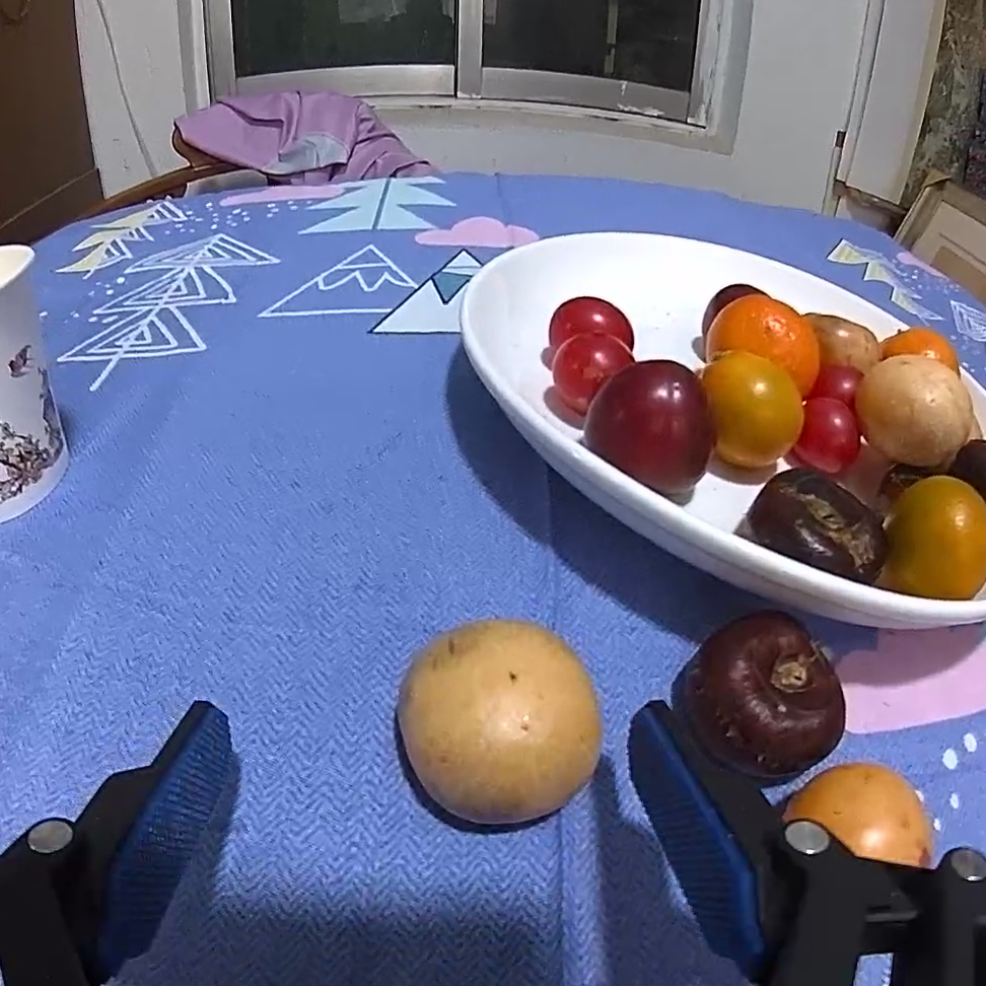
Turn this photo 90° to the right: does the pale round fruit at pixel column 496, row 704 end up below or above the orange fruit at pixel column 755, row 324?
Above.
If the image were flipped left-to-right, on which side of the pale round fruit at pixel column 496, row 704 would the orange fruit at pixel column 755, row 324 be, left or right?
Left.
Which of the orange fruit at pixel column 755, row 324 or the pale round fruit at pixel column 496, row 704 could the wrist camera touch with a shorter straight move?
The pale round fruit.
